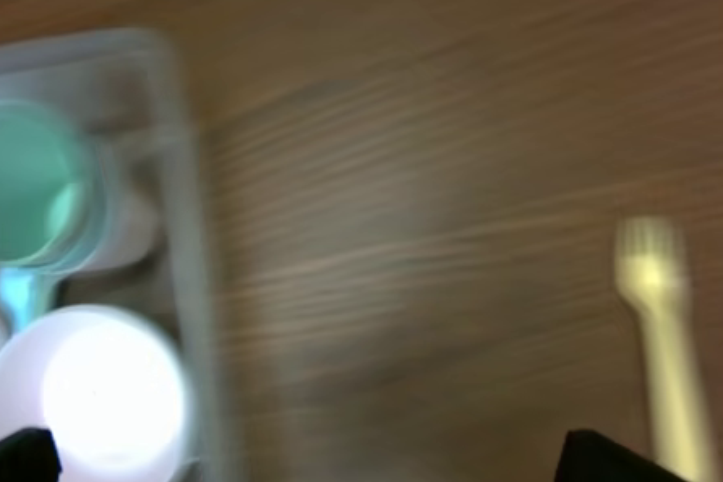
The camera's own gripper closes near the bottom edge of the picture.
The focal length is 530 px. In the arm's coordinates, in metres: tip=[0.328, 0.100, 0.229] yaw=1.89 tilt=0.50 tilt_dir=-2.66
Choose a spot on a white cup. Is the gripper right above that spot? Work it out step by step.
White cup: at (85, 378)
Where the gripper would land: (331, 344)
Gap right in the picture ~ -0.148 m
Gap up in the picture ~ -0.022 m
Picture right, in the arm's axes = (cos(yaw), sin(yaw)) = (cos(1.89), sin(1.89)) = (-0.314, 0.949)
Picture up, in the arm's axes = (-sin(yaw), cos(yaw)) = (-0.949, -0.314)
Move = gap right * picture right + gap up * picture up = -0.148 * (-0.314, 0.949) + (-0.022) * (-0.949, -0.314) = (0.067, -0.134) m
New position = tip + move = (0.328, 0.100) + (0.067, -0.134) = (0.395, -0.034) m
Length of the move = sqrt(0.067**2 + (-0.134)**2) = 0.150 m
Lined up (within 0.02 m)? 0.150 >= 0.02, so no
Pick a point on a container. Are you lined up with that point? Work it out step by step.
Container: at (99, 73)
Where the gripper would land: (331, 344)
Gap right in the picture ~ -0.160 m
Gap up in the picture ~ 0.181 m
Picture right, in the arm's axes = (cos(yaw), sin(yaw)) = (cos(1.89), sin(1.89)) = (-0.314, 0.949)
Picture up, in the arm's axes = (-sin(yaw), cos(yaw)) = (-0.949, -0.314)
Move = gap right * picture right + gap up * picture up = -0.160 * (-0.314, 0.949) + 0.181 * (-0.949, -0.314) = (-0.122, -0.209) m
New position = tip + move = (0.328, 0.100) + (-0.122, -0.209) = (0.206, -0.109) m
Length of the move = sqrt((-0.122)**2 + (-0.209)**2) = 0.242 m
Lined up (within 0.02 m)? 0.242 >= 0.02, so no
